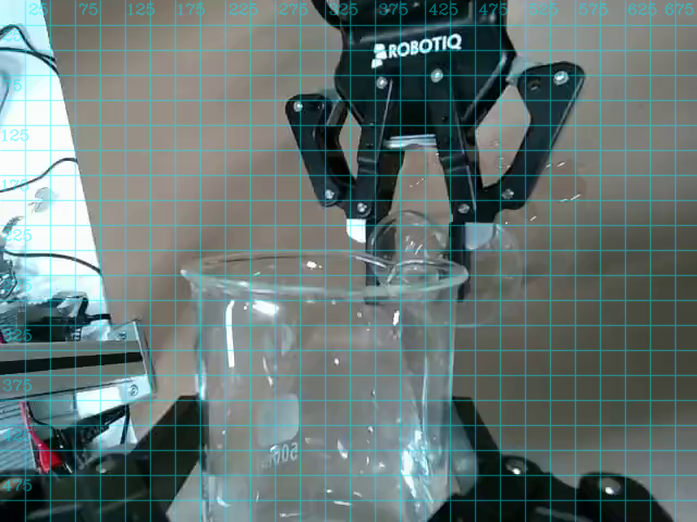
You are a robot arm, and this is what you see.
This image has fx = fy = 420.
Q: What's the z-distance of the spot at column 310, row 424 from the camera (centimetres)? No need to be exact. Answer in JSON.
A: {"estimate_cm": 14}
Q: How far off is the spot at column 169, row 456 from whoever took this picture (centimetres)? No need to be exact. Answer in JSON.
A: {"estimate_cm": 11}
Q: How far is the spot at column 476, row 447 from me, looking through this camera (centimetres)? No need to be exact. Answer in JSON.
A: {"estimate_cm": 11}
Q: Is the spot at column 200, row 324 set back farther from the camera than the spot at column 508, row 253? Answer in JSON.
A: {"estimate": false}
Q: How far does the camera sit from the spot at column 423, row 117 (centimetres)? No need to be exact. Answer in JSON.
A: {"estimate_cm": 19}
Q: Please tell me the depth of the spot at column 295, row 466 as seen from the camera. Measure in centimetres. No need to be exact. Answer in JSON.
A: {"estimate_cm": 14}
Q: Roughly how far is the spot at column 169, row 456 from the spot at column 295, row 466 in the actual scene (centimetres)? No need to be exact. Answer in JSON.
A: {"estimate_cm": 4}
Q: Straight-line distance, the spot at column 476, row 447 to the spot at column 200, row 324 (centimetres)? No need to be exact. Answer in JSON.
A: {"estimate_cm": 9}
